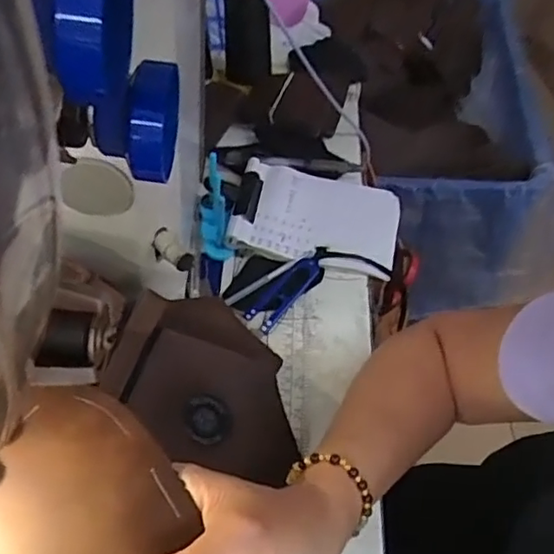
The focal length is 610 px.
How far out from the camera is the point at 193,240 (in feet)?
1.767

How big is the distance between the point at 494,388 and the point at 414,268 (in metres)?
0.202

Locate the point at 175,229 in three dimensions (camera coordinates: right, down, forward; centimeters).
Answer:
(-7.3, -3.4, 44.1)

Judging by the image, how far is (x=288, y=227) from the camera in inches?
21.38

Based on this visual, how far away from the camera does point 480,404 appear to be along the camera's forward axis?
0.397 meters

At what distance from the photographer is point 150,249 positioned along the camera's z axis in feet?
1.441

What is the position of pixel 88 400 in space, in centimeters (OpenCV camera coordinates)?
(-8.0, 5.2, 25.6)

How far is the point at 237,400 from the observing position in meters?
0.405

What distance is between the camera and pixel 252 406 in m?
0.409

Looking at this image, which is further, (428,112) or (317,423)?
(428,112)

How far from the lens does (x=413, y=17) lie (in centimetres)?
93.3

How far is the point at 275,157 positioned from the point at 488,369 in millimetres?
291

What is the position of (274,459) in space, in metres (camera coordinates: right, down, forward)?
(-0.002, 0.119, 0.395)

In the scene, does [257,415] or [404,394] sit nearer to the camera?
[404,394]

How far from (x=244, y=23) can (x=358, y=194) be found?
22.8 cm

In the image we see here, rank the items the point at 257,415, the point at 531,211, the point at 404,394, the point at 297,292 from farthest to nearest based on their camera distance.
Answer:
the point at 531,211 → the point at 297,292 → the point at 257,415 → the point at 404,394

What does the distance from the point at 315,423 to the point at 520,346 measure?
0.511 feet

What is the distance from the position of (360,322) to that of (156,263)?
16.6 cm

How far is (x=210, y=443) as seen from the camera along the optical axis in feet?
1.258

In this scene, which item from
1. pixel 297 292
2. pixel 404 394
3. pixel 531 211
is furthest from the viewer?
pixel 531 211

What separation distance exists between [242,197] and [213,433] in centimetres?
23.7

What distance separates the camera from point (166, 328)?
1.300 ft
